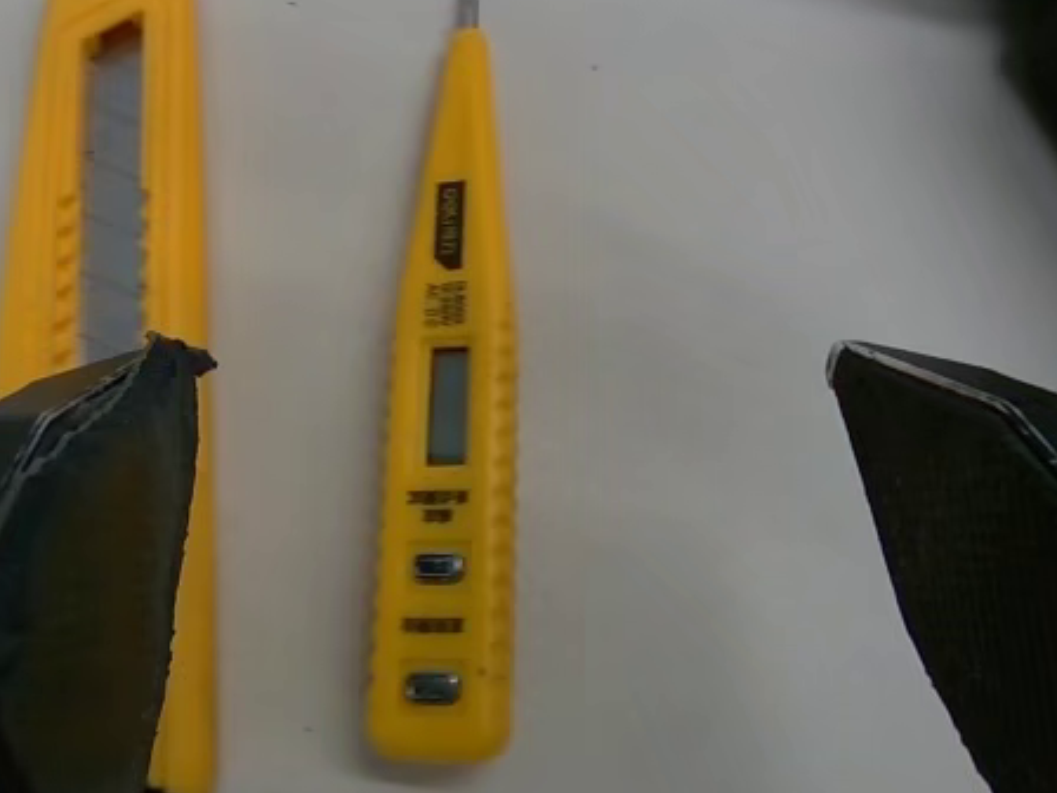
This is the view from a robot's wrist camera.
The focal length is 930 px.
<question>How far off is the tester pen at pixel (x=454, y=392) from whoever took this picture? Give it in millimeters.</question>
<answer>Approximately 137 millimeters.</answer>
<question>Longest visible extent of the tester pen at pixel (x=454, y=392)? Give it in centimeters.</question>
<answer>Approximately 11.8 centimeters.</answer>
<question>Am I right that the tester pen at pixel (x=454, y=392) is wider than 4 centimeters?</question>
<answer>Nope.</answer>
